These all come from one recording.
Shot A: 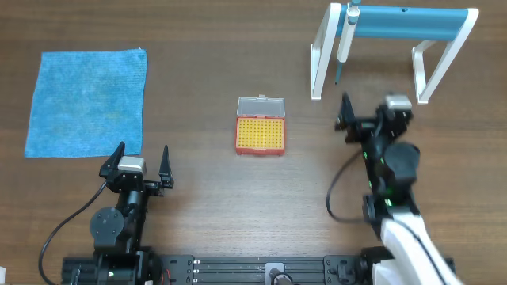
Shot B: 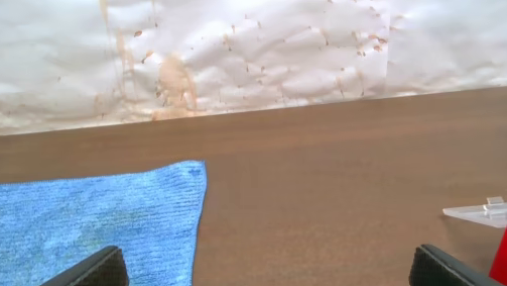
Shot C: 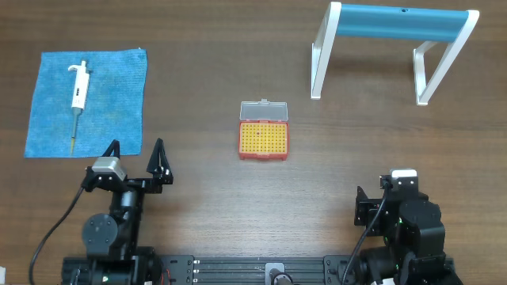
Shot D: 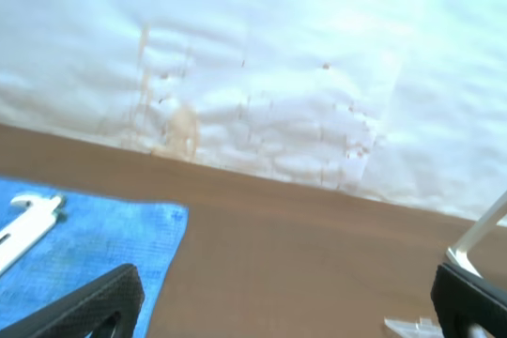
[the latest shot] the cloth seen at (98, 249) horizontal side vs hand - left
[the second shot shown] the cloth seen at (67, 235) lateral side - left
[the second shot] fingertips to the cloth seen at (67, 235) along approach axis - 0.20 m
